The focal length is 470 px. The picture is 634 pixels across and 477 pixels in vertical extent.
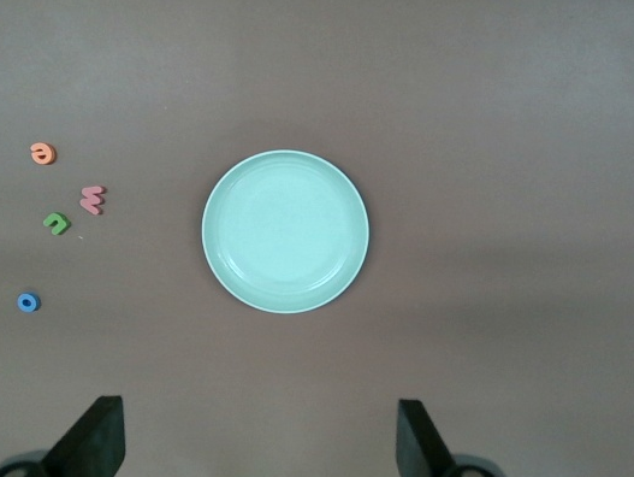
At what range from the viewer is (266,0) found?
1.705 feet

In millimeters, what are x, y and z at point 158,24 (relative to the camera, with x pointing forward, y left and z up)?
(523, 182, 245)

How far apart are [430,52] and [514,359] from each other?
40.0 cm

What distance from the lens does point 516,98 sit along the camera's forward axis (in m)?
0.55

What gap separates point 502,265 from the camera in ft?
1.94

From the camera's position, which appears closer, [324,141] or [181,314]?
[324,141]

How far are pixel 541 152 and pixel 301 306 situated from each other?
13.44 inches

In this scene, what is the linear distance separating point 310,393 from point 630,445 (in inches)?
17.36

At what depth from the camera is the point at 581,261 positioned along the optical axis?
59.0 centimetres

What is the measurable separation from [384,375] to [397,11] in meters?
0.45

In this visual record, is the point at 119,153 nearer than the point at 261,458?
Yes

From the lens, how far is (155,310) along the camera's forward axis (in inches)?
23.58

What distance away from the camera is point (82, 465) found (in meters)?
0.12

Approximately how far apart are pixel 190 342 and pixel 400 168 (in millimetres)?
350

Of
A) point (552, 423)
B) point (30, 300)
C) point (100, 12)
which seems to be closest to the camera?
point (100, 12)

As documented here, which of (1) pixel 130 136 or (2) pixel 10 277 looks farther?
(2) pixel 10 277

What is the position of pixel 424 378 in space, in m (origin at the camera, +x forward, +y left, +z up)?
(0.623, -0.141, -0.186)

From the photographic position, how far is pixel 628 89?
1.794 feet

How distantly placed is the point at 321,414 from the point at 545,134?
454 millimetres

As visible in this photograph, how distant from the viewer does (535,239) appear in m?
0.58

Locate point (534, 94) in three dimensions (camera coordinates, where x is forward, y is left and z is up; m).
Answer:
(0.546, -0.251, 0.166)

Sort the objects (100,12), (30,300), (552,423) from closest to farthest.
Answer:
(100,12) < (30,300) < (552,423)

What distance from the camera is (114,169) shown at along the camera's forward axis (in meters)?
0.56
